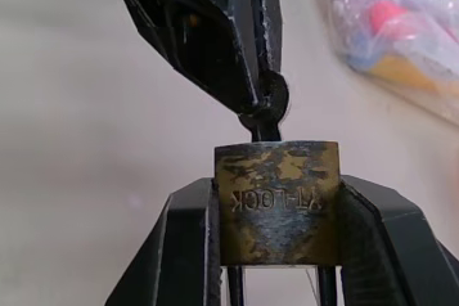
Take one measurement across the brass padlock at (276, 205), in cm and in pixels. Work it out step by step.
Physical size ≈ 2.3 cm
Endpoints: (276, 264), (277, 142)
Apparent size = √((277 − 276)² + (264 − 142)²) = 122 px
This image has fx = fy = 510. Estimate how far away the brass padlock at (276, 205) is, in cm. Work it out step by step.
Distance from the camera = focal length × physical size / apparent size = 510 × 2.3 / 122 = 9.6 cm
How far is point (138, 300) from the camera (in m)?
0.065
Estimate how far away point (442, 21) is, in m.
0.452
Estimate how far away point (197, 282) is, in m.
0.066
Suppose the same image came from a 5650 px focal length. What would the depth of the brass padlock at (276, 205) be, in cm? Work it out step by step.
Distance from the camera = focal length × physical size / apparent size = 5650 × 2.3 / 122 = 106.5 cm
